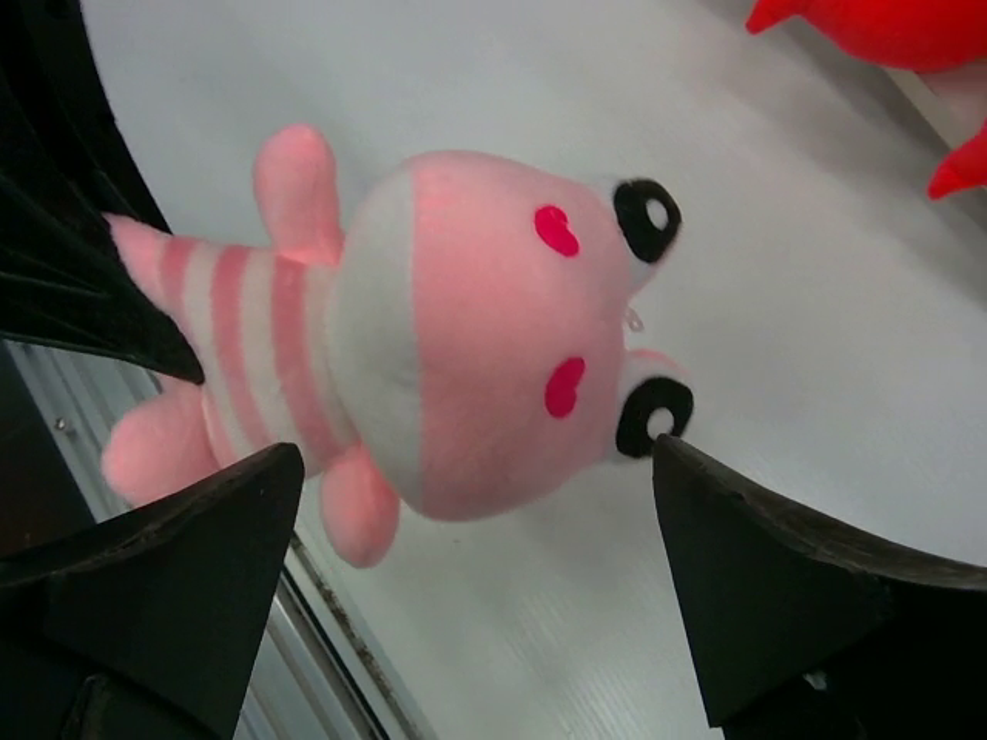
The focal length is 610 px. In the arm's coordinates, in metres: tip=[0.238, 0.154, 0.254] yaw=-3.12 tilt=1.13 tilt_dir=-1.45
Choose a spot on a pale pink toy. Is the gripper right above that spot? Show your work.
Pale pink toy: pixel (440, 361)
Going straight down, the gripper lands at: (493, 461)
Error right in the picture: about -0.009 m
Error up in the picture: about 0.024 m
Picture right, in the arm's axes = (cos(yaw), sin(yaw)) = (cos(-3.12), sin(-3.12)) = (-1.000, -0.022)
Picture up, in the arm's axes = (-sin(yaw), cos(yaw)) = (0.022, -1.000)
Move = error right * picture right + error up * picture up = -0.009 * (-1.000, -0.022) + 0.024 * (0.022, -1.000) = (0.010, -0.024) m
Target = tip + move = (0.238, 0.154) + (0.010, -0.024) = (0.248, 0.130) m
Length of the move = sqrt(0.010^2 + (-0.024)^2) = 0.026 m
Lined up (within 0.02 m)? 0.026 >= 0.02, so no
